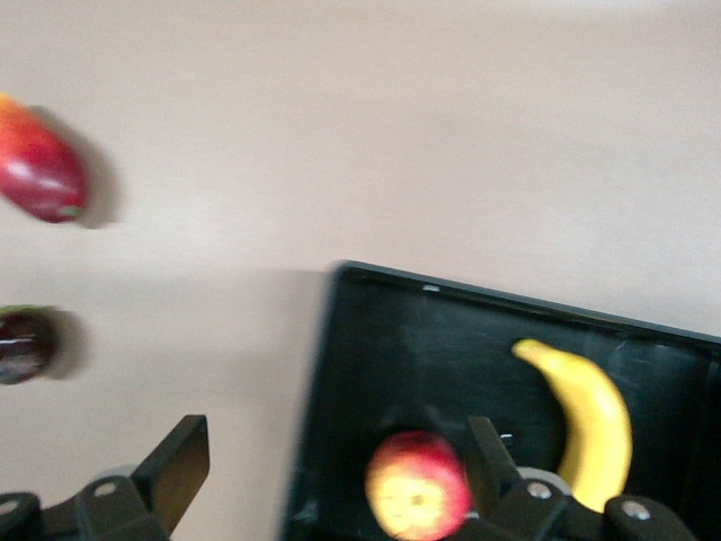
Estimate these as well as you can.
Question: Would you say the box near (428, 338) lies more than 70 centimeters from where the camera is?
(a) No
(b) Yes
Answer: (a) No

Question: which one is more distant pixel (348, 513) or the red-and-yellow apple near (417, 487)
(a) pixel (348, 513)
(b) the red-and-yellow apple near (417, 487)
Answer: (a) pixel (348, 513)

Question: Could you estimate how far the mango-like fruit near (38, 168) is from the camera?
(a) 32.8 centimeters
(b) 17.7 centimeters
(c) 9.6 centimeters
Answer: (a) 32.8 centimeters

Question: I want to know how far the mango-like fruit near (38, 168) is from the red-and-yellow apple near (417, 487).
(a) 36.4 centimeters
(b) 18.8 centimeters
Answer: (a) 36.4 centimeters

